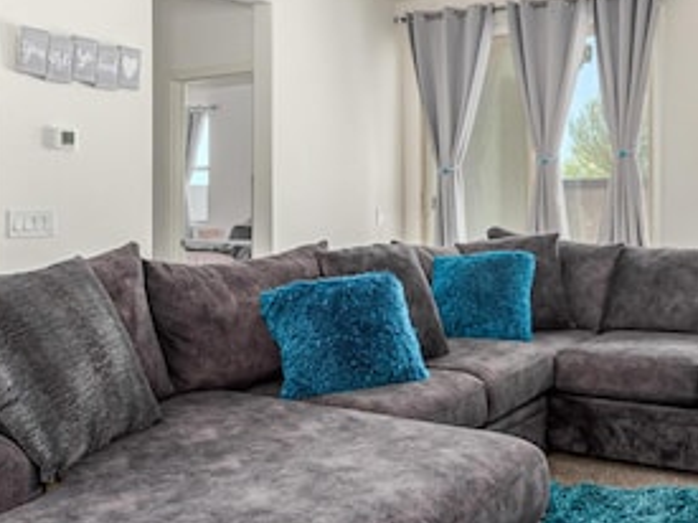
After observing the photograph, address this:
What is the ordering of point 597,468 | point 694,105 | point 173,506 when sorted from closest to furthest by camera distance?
1. point 173,506
2. point 597,468
3. point 694,105

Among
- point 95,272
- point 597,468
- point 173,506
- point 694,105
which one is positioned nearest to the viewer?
point 173,506

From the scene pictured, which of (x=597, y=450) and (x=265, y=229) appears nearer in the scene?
(x=597, y=450)

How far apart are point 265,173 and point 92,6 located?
1.41 m

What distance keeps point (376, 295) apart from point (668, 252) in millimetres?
1872

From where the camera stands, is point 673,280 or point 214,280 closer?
point 214,280

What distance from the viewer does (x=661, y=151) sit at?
15.8 ft

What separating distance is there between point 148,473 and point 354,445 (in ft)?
1.55

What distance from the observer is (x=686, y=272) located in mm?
3927

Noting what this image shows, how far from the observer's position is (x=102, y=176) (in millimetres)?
4021

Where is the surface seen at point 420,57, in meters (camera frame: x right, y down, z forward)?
(0.50, -1.41, 5.68)

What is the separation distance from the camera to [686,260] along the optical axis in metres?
3.97

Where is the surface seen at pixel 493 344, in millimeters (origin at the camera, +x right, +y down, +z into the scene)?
(626, 347, 3587)

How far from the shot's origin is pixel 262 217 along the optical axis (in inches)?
196

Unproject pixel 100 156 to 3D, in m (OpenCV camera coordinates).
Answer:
(-1.14, -0.50, 4.01)

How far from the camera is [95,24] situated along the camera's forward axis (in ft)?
12.9

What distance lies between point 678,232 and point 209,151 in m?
3.97

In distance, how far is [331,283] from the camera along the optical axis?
291 centimetres

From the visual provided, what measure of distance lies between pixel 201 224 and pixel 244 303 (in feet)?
14.4

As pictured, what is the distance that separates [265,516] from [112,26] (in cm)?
301

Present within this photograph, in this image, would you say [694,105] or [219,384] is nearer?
[219,384]

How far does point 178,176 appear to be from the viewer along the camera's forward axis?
6.07m

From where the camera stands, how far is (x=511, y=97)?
18.3 feet
